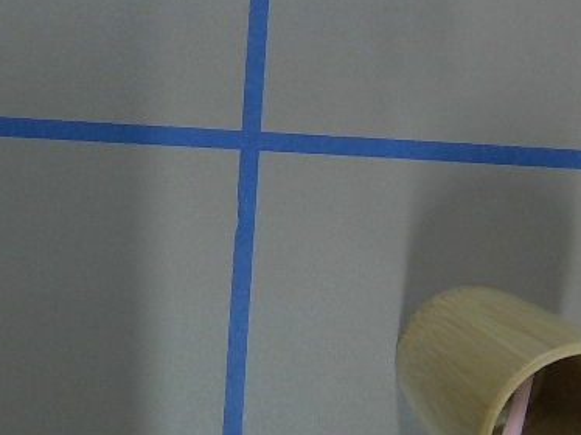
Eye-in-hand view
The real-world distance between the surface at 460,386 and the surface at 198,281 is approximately 146 mm.
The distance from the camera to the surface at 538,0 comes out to 373 mm.
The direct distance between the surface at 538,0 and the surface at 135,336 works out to 271 mm.
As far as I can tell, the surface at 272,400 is 380 mm from the camera.
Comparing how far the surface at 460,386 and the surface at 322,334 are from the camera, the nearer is the surface at 460,386.
